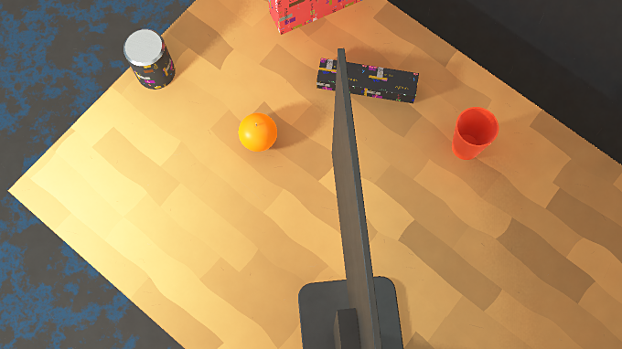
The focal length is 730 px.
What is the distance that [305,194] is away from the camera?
51.97 inches

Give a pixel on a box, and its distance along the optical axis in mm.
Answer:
(370, 80), 1347 mm

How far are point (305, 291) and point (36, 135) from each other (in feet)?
3.960

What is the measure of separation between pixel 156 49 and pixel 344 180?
502 millimetres

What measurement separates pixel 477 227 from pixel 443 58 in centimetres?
33.7

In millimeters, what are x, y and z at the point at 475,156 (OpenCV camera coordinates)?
(299, -33, 1326)

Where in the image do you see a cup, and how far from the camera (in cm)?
(474, 132), 133.0 cm

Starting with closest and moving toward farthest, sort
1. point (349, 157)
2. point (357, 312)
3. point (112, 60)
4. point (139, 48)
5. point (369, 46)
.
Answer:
point (349, 157)
point (357, 312)
point (139, 48)
point (369, 46)
point (112, 60)

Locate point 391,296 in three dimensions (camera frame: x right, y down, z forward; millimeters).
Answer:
(138, 211, 1253)

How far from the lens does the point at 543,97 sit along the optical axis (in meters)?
1.588

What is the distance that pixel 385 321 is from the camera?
48.85 inches

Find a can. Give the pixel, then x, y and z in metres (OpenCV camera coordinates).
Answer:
(149, 58), at (-0.286, -0.205, 1.283)

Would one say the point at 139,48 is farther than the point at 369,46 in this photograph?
No

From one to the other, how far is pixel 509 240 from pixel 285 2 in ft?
1.921

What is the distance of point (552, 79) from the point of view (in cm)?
151.0

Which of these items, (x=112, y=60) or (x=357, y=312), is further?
(x=112, y=60)

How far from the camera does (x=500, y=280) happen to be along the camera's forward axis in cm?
127.0

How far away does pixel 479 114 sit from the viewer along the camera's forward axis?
1274 millimetres

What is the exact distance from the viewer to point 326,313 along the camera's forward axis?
4.086ft

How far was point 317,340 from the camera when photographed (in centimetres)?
123.2
